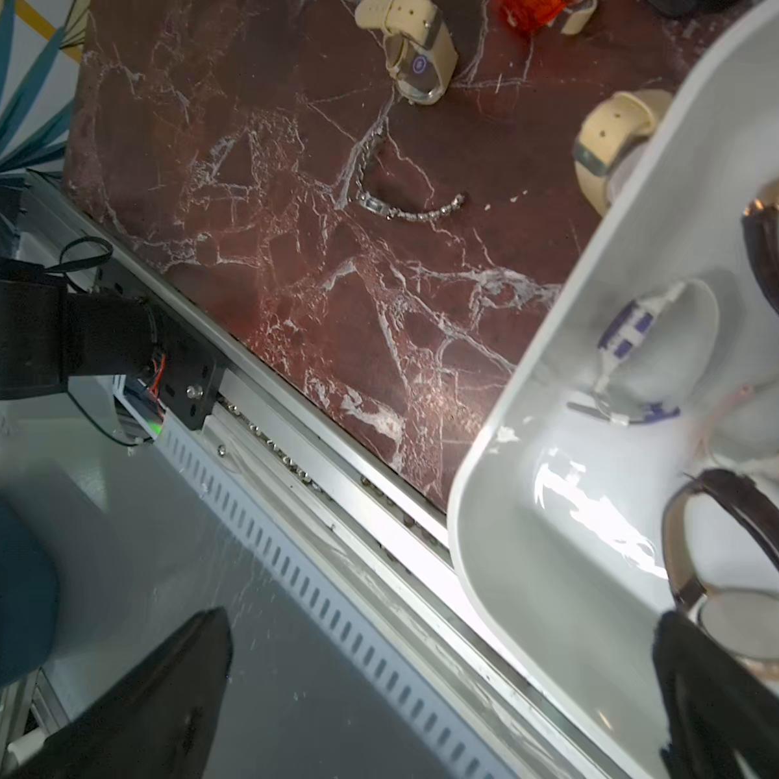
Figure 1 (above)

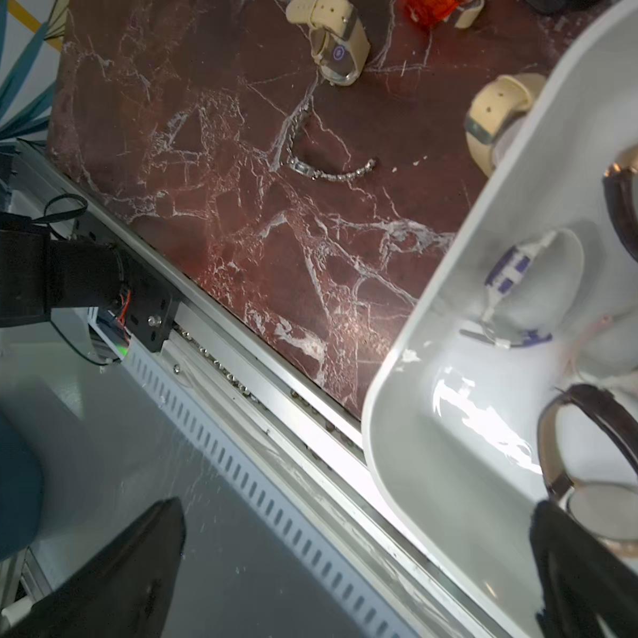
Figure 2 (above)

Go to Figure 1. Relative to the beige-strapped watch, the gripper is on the left.
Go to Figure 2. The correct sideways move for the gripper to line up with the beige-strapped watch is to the right.
